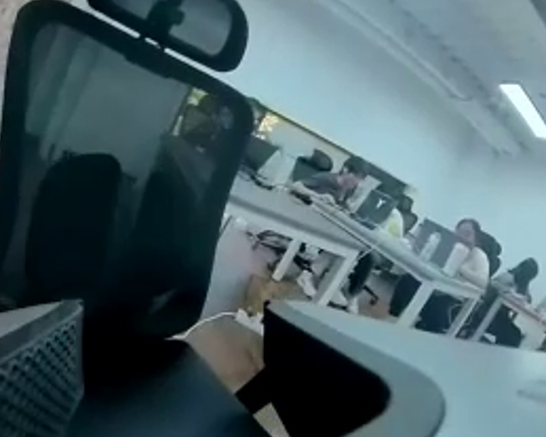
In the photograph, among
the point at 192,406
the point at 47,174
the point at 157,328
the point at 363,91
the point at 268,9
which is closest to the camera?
the point at 47,174

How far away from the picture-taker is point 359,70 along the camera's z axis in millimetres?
3301

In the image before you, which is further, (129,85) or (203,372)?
(203,372)

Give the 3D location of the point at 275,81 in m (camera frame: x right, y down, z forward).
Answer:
(0.069, -1.359, 3.057)

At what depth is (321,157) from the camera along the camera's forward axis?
3.148 meters

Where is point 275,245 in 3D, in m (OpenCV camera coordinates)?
(0.025, 0.279, 3.339)

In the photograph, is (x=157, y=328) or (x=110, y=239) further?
(x=157, y=328)

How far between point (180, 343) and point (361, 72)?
3428 millimetres

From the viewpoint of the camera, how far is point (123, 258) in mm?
511

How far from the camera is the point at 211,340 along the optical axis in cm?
161.3

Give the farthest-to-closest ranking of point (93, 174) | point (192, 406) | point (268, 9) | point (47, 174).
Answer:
point (268, 9)
point (192, 406)
point (93, 174)
point (47, 174)

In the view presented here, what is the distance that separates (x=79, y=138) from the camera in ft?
1.356

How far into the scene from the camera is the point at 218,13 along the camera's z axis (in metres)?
0.558

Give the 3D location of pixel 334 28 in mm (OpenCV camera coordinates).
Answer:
(717, -1876, 2975)

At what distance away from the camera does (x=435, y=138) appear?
4.130 metres

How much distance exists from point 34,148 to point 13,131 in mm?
40

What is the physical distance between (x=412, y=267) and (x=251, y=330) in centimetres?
95.4

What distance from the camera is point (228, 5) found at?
56.2 cm

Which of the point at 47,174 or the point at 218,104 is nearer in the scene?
the point at 47,174

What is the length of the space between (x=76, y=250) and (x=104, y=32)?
0.372 m

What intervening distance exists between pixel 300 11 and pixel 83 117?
3.063m

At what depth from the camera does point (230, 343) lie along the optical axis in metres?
1.675

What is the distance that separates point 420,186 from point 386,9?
8.022 ft
